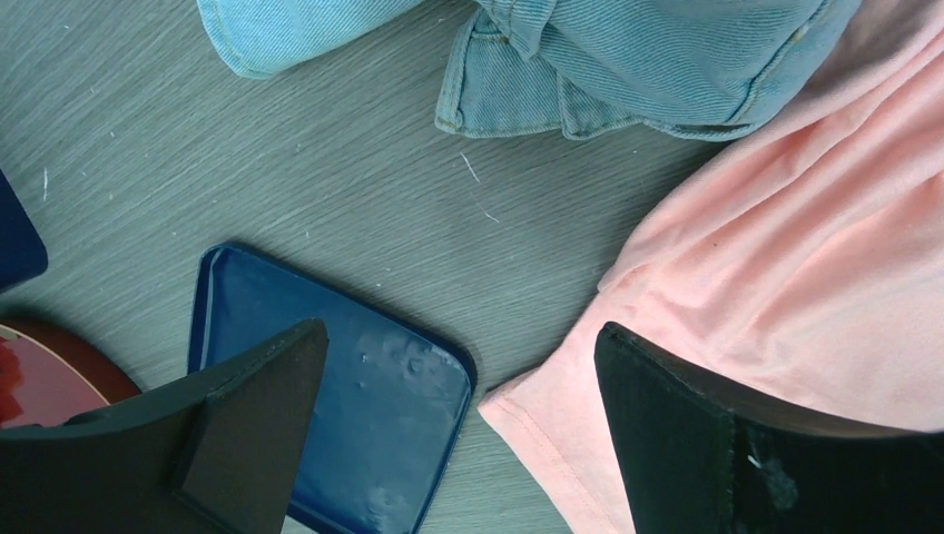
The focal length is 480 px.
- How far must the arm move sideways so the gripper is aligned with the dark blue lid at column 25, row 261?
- Left 322 mm
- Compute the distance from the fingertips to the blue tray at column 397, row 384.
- 149 mm
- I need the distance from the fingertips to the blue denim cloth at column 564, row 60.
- 100 mm
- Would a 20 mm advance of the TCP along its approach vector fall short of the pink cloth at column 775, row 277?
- Yes
